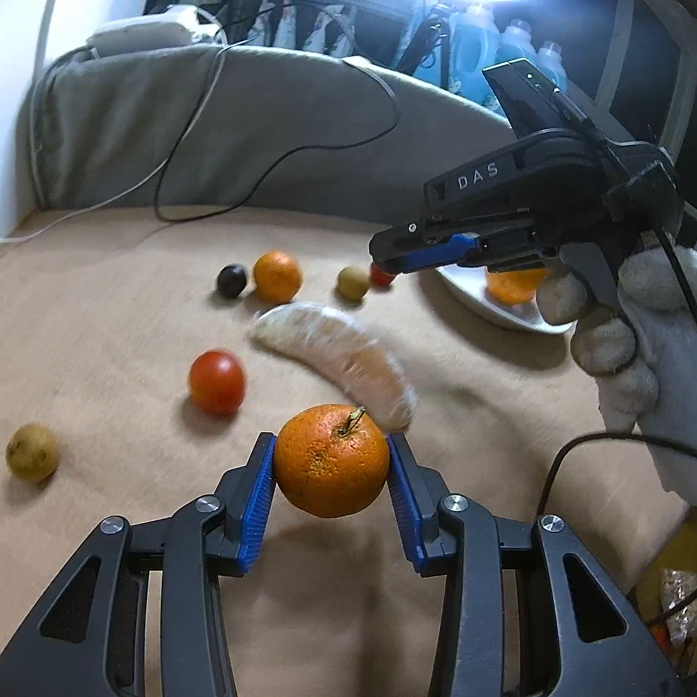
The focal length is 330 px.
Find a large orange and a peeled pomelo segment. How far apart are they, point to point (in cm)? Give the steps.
Large orange: at (331, 460), depth ≈ 9.6 cm
Peeled pomelo segment: at (316, 335), depth ≈ 19.1 cm
Difference in the image plane ≈ 4.4 cm
Depth difference = 19.1 − 9.6 = 9.5 cm
Total distance = √(difference in the image plane² + depth difference²) = √(4.4² + 9.5²) = 10.5 cm
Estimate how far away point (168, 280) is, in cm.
22.2
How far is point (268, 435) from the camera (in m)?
0.12
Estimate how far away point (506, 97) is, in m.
0.12
